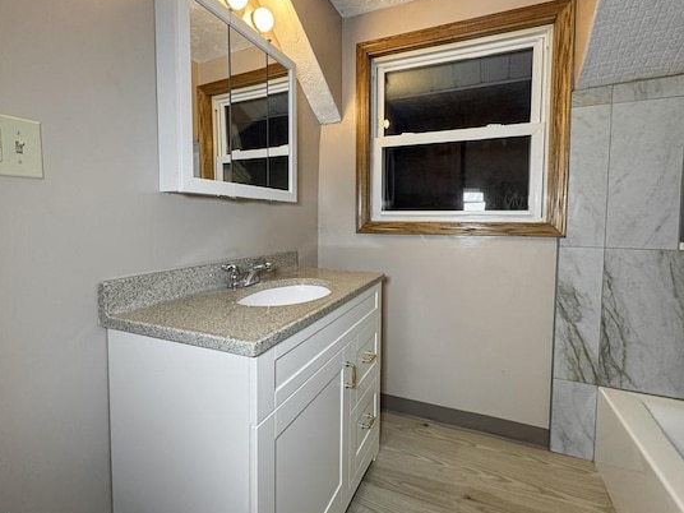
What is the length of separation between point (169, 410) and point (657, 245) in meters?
1.97

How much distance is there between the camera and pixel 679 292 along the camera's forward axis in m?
1.44

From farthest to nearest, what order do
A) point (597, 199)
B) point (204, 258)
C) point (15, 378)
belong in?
point (597, 199) → point (204, 258) → point (15, 378)

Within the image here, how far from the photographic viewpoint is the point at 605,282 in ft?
5.03

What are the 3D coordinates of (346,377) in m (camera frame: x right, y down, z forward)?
(0.02, 0.43, 1.21)

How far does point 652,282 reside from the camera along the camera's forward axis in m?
1.47

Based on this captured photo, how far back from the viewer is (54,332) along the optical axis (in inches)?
32.8

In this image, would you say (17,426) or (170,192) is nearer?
(17,426)

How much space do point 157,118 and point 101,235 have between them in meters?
0.41

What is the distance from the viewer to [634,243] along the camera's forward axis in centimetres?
147

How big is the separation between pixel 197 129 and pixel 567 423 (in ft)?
6.90

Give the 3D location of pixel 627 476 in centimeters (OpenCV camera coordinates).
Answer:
(107, 82, 129)

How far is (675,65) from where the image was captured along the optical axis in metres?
1.30

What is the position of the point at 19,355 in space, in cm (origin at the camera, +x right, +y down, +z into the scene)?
(-76, 23, 78)

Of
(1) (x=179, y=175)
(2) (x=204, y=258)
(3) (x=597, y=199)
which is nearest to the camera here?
(1) (x=179, y=175)

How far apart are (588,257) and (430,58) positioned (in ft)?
4.32

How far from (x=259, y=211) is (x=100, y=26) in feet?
2.77

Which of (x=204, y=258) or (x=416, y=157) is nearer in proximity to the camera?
(x=204, y=258)

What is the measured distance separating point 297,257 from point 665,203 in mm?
1719

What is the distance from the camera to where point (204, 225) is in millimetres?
1242

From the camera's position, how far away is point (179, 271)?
3.71 ft

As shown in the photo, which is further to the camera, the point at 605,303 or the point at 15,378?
the point at 605,303

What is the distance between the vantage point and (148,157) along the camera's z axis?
1009mm
